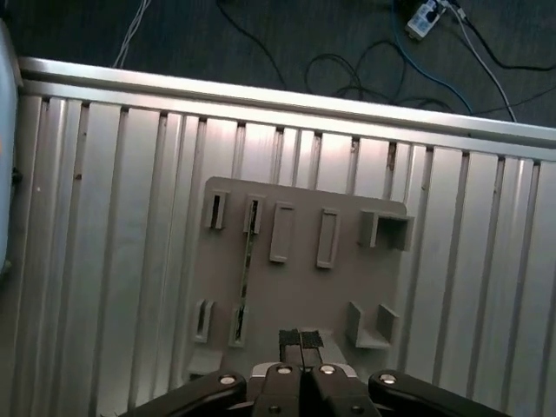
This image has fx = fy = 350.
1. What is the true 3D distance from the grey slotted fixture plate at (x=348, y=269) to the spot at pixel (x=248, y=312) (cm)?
Just about 11.0cm.
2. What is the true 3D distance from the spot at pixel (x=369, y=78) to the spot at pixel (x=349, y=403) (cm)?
Just about 124.9cm.
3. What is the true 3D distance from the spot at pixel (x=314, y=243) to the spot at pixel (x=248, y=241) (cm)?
Just about 6.8cm.
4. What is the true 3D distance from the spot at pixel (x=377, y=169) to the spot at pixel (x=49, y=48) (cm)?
Just about 128.5cm.
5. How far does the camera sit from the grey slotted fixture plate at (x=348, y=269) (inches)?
The grey slotted fixture plate at (x=348, y=269) sits about 13.9in away.
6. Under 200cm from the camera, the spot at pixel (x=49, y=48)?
Yes.
